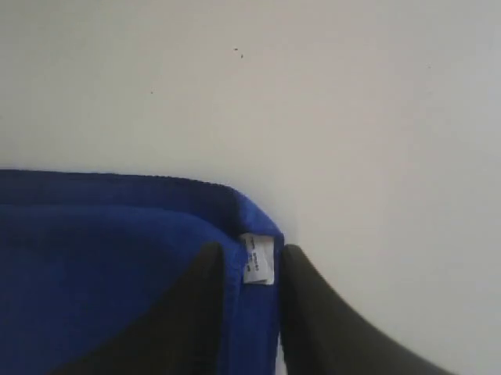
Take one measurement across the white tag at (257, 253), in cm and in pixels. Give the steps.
Real size ≈ 2.5 cm
Opposite edges: (257, 235), (257, 283)
Apparent size = 283 - 235 = 48 px
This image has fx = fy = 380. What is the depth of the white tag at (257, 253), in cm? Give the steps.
Distance = focal length · real size / apparent size = 380 · 2.5 / 48 = 19.8 cm
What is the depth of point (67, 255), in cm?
23.7
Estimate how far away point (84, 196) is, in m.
0.251
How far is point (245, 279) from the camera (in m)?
0.207
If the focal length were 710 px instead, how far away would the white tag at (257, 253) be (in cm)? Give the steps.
Distance = focal length · real size / apparent size = 710 · 2.5 / 48 = 37.0 cm
